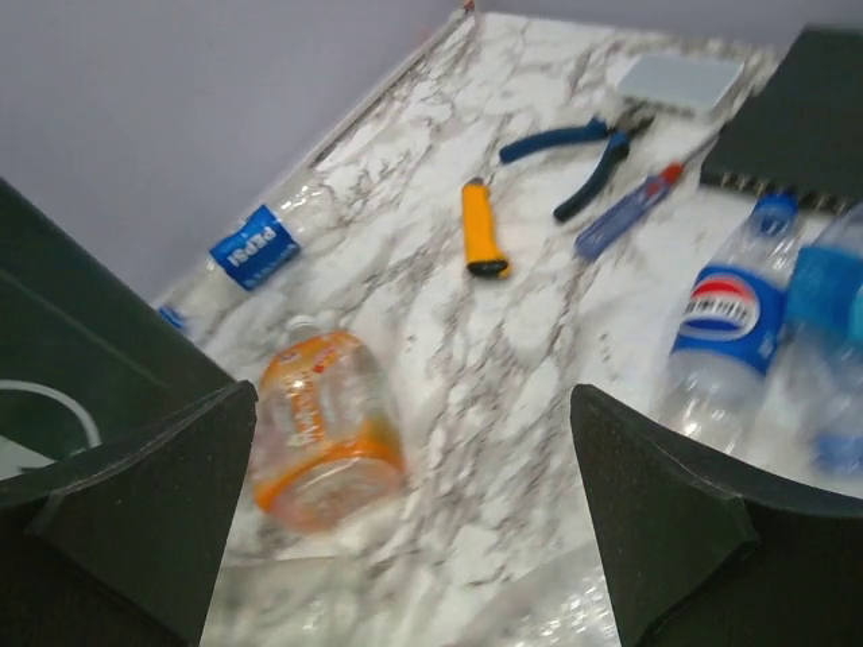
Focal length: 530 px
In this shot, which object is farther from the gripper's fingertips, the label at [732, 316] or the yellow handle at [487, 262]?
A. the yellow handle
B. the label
A
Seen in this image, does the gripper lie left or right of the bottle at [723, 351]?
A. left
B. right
A
